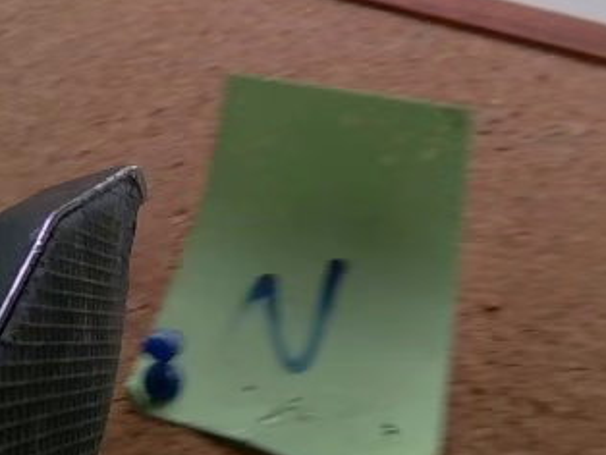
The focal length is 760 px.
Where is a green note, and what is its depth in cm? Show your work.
Location: (309, 303)
Opposite edges: (277, 453), (349, 92)
Size in the image = √((349 - 277)² + (453 - 92)²) = 368 px
Physical size ≈ 6.8 cm
Distance from the camera = focal length · physical size / size in the image = 760 · 6.8 / 368 = 14.0 cm
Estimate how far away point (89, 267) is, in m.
0.083
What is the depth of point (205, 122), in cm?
18.6
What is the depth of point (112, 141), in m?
0.178
